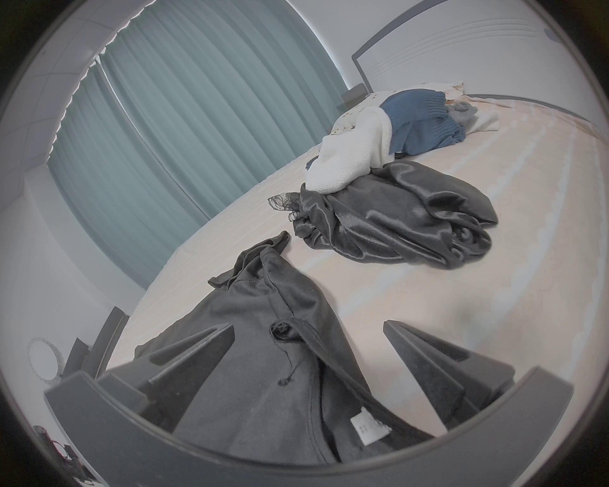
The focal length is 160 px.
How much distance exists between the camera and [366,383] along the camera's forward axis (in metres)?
0.083

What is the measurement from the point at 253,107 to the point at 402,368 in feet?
5.147

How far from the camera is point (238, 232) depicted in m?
0.456

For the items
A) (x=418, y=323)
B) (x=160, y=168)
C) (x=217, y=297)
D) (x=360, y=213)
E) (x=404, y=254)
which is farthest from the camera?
(x=160, y=168)

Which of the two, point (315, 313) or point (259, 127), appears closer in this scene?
point (315, 313)

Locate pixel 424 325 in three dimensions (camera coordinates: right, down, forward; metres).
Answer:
(0.082, 0.056, 0.089)

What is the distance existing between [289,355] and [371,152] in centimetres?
24.1

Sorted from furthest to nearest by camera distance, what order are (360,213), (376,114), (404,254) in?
1. (376,114)
2. (360,213)
3. (404,254)

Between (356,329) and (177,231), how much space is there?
191.0 centimetres

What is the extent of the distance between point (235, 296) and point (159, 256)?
2098mm

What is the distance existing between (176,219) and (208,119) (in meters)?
0.983

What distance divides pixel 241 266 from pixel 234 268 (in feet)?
0.036

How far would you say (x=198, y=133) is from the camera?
1043 mm

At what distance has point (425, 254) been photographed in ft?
0.350

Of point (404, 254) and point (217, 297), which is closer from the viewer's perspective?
point (404, 254)

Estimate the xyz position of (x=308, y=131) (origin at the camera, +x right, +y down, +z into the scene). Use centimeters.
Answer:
(3.3, -95.3, 123.3)

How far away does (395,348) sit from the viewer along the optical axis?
0.249ft

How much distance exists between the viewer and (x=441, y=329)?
0.081 m

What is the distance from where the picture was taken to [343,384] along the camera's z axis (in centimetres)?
8.4

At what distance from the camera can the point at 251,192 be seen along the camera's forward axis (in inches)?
35.94

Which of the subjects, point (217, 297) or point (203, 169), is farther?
point (203, 169)

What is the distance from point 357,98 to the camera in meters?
0.920

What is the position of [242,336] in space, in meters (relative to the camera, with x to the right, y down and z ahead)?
(-0.068, 0.102, 0.159)
